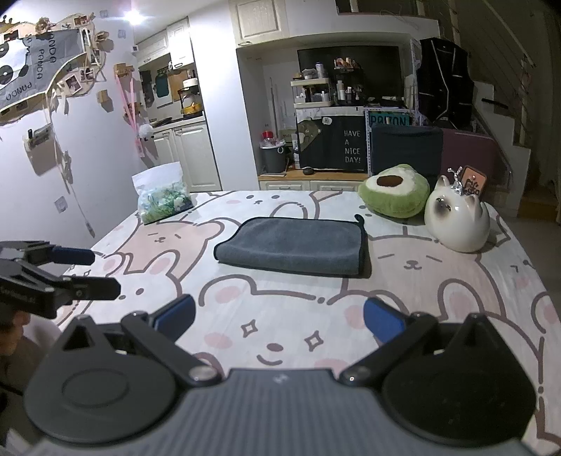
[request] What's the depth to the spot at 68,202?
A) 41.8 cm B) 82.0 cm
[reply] B
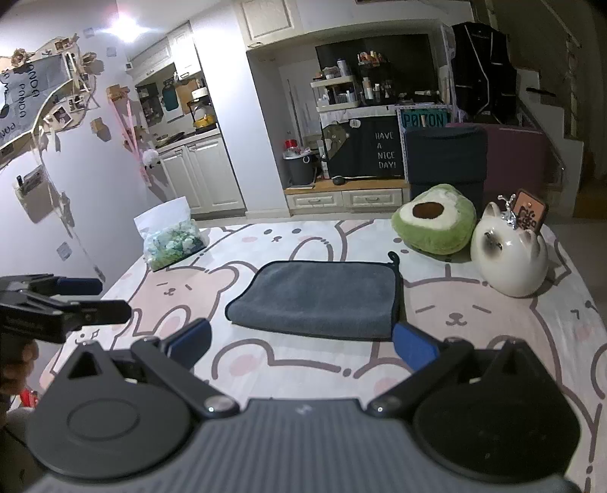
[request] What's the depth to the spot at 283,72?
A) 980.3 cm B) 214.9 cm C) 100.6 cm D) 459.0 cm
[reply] B
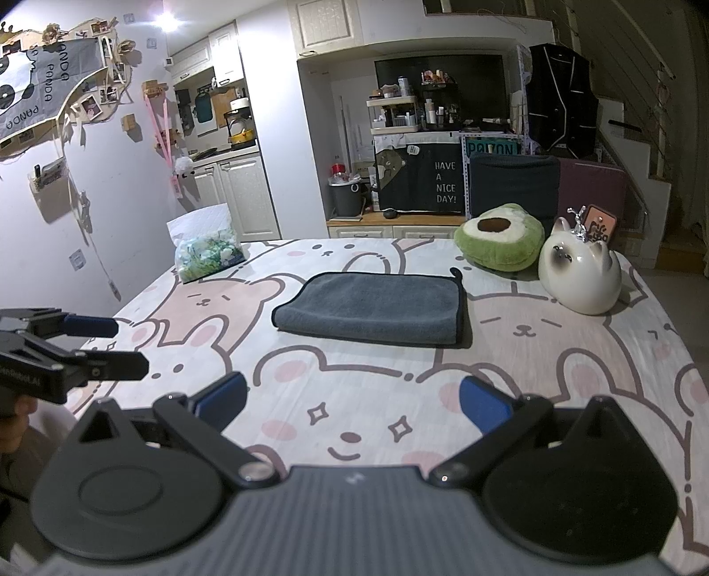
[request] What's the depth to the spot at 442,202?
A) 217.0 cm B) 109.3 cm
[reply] A
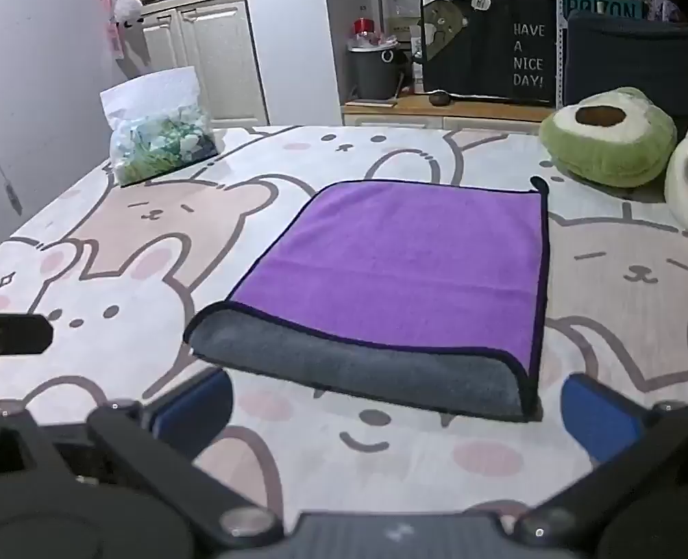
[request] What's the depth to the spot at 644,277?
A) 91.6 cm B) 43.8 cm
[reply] B
